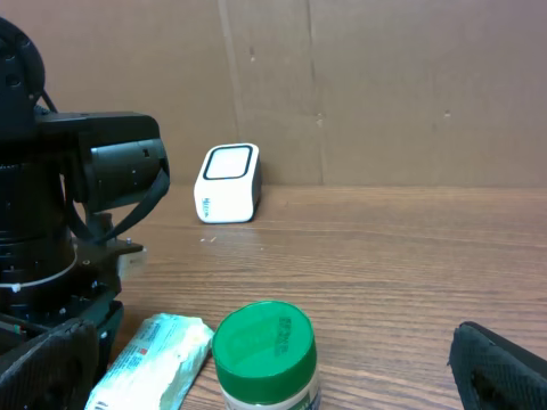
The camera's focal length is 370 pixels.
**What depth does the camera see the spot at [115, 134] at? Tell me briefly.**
The depth is 0.259 m.

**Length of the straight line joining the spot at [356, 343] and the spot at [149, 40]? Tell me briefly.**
About 0.596 m, straight-line.

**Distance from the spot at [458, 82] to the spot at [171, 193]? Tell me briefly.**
approx 0.519 m

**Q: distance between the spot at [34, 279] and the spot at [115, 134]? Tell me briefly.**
Looks like 0.112 m.

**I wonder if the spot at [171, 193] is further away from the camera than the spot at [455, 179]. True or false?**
True

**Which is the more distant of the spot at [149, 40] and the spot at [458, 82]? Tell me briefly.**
The spot at [149, 40] lies farther out.

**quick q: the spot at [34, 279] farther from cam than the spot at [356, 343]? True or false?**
False

